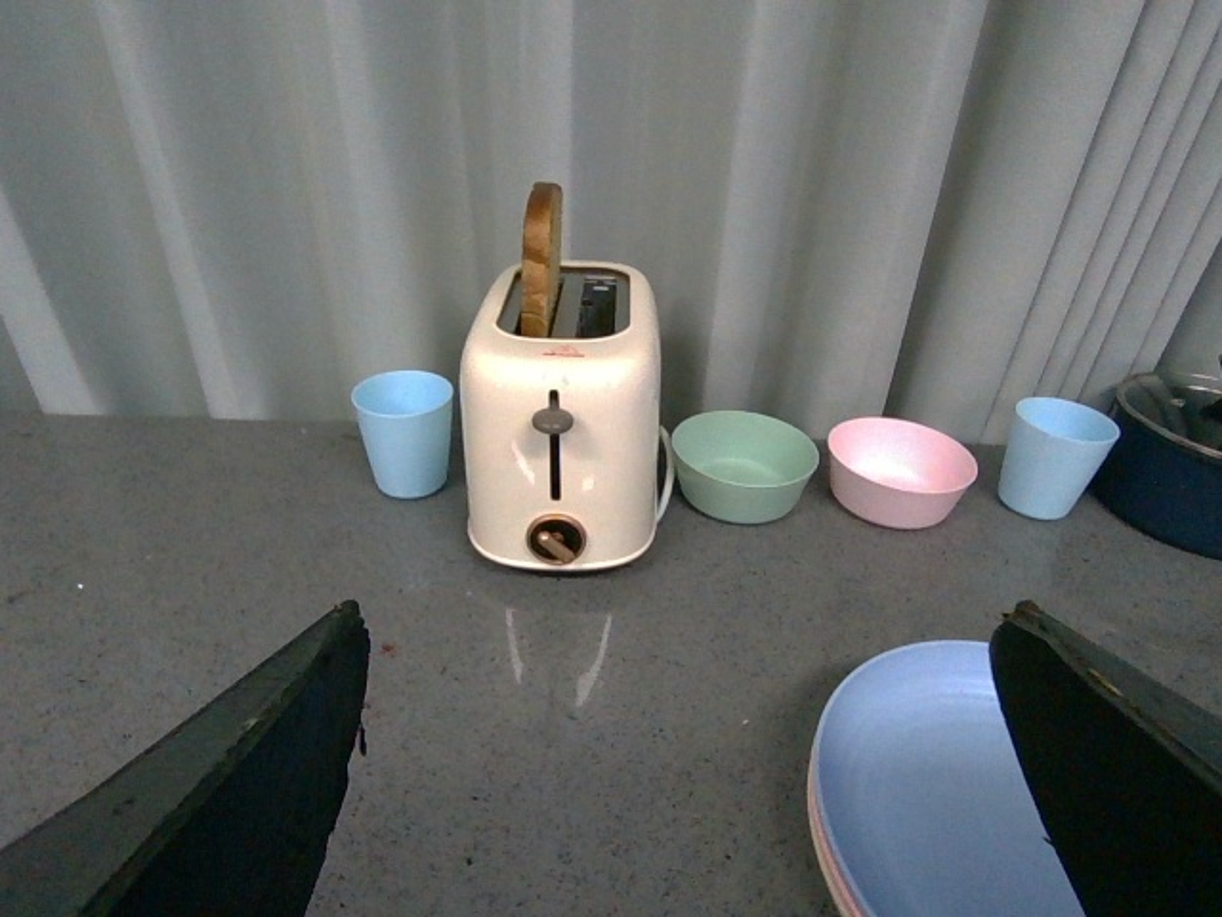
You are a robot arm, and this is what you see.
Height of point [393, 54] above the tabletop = 31.6 centimeters
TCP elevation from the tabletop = 27.8 centimeters
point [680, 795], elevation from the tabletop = 0.0 centimeters
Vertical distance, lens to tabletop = 34.9 centimeters
